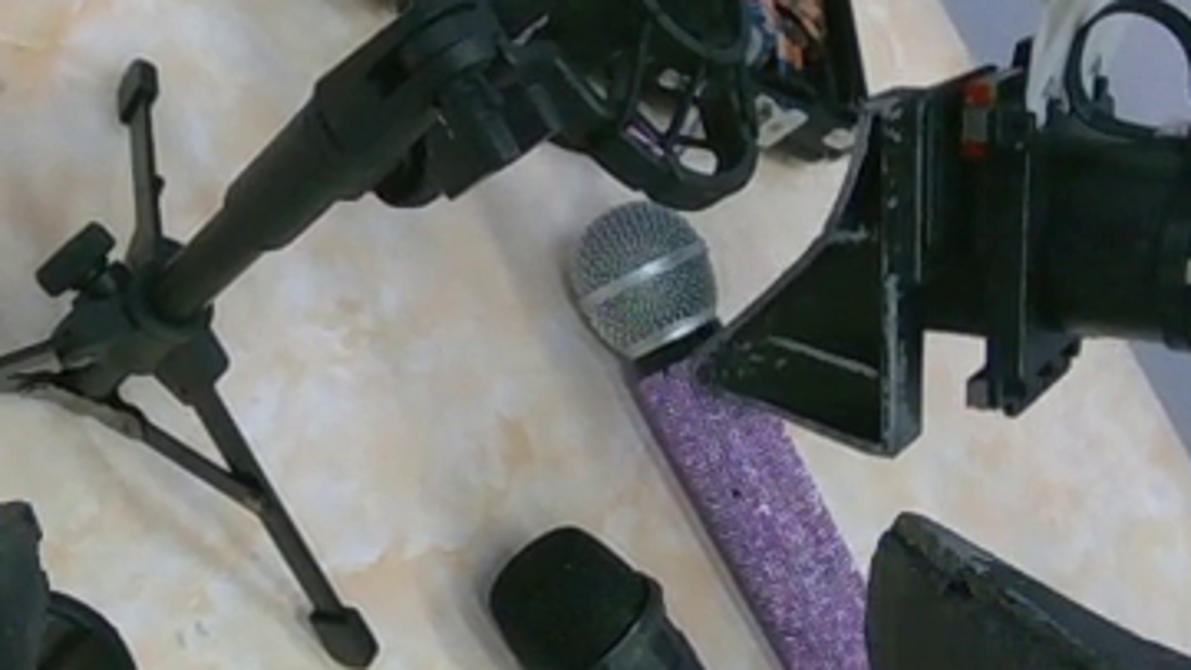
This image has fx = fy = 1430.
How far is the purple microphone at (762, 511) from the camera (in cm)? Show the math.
True size ≈ 4.1 cm
Opposite edges: (713, 539), (813, 482)
Apparent size = sqrt((813 - 713)^2 + (539 - 482)^2) = 115 px
Distance = focal length * true size / apparent size = 1430 * 4.1 / 115 = 51.0 cm
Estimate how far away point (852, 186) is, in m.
0.392
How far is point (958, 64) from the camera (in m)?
0.771
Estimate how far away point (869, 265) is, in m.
0.399
